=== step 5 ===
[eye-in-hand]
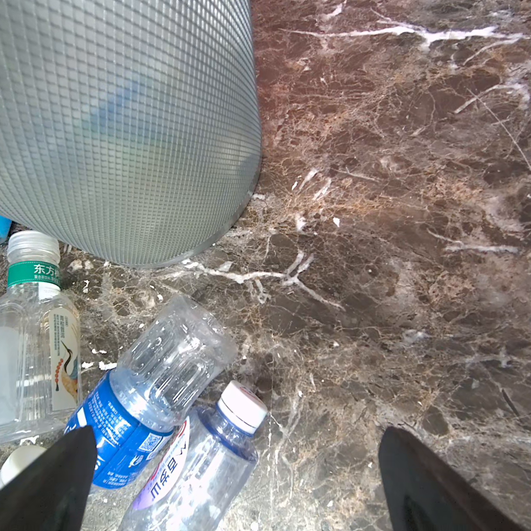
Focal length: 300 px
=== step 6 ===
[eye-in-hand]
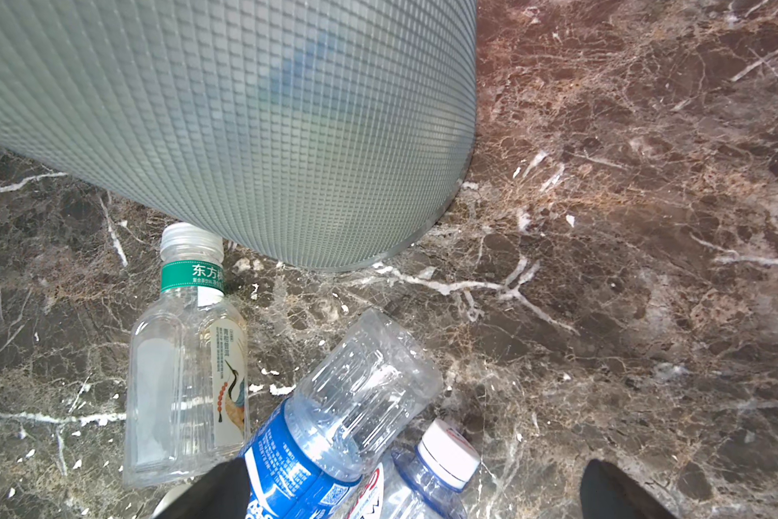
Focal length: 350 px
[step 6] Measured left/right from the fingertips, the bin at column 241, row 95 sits 51 mm left.
